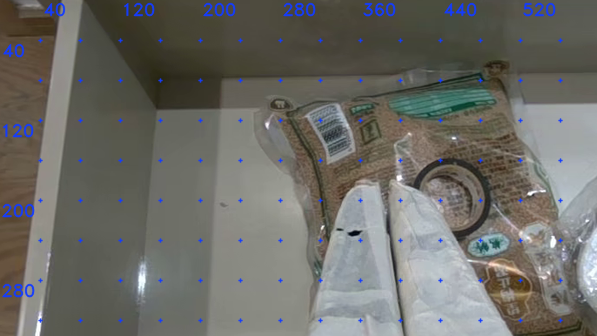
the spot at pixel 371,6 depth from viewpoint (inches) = 17.0
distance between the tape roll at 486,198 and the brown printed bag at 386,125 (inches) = 4.0
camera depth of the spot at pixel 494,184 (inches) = 17.7
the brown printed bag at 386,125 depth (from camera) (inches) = 18.9
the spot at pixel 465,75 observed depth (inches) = 20.3
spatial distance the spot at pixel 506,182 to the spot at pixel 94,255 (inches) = 12.6
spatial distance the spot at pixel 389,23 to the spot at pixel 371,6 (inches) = 1.2
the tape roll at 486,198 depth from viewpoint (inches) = 17.5
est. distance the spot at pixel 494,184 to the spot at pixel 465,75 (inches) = 4.6
